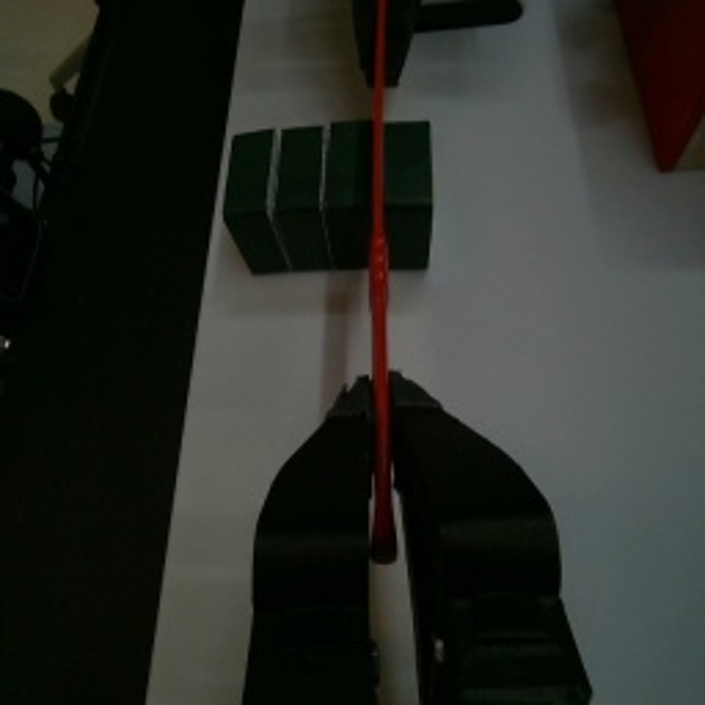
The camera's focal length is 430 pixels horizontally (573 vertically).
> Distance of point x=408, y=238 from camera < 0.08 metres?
no
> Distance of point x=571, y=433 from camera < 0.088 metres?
no
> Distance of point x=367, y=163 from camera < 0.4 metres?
yes
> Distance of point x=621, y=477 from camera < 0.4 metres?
yes
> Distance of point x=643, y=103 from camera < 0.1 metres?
no
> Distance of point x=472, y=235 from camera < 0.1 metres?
no
